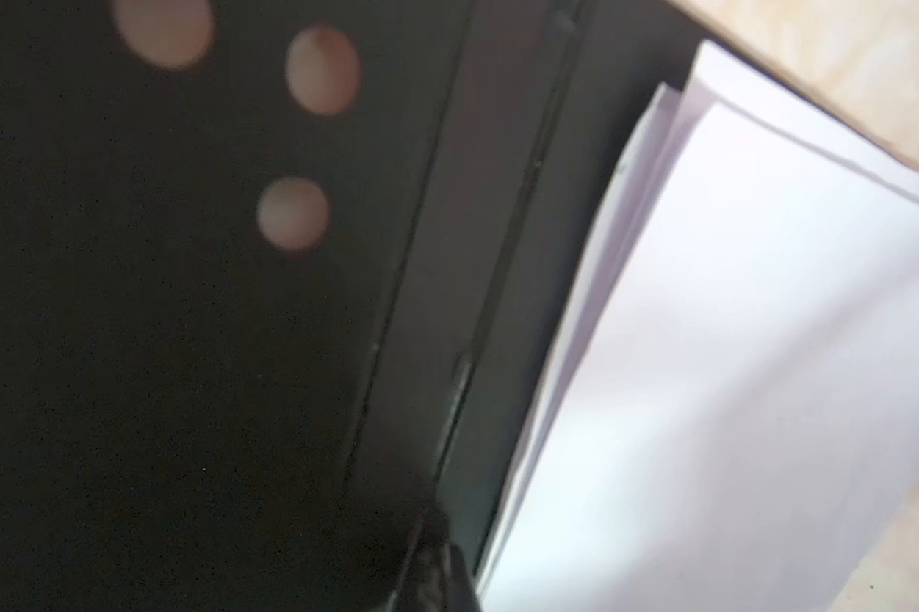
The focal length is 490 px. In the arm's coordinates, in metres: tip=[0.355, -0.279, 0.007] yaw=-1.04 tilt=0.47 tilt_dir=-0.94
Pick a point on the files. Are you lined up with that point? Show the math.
Files: at (737, 387)
Spot straight below the gripper: (430, 577)
Gap right in the picture: about 0.076 m
Gap up in the picture: about 0.020 m
Picture right, in the arm's axes = (cos(yaw), sin(yaw)) = (cos(-1.04), sin(-1.04)) = (0.506, -0.862)
Picture up, in the arm's axes = (-sin(yaw), cos(yaw)) = (0.862, 0.506)
Move = gap right * picture right + gap up * picture up = 0.076 * (0.506, -0.862) + 0.020 * (0.862, 0.506) = (0.056, -0.055) m
Goal = tip + move = (0.355, -0.279) + (0.056, -0.055) = (0.411, -0.334) m
Distance to move = sqrt(0.056^2 + (-0.055)^2) = 0.078 m
Lined up (within 0.02 m)? 0.078 >= 0.02, so no
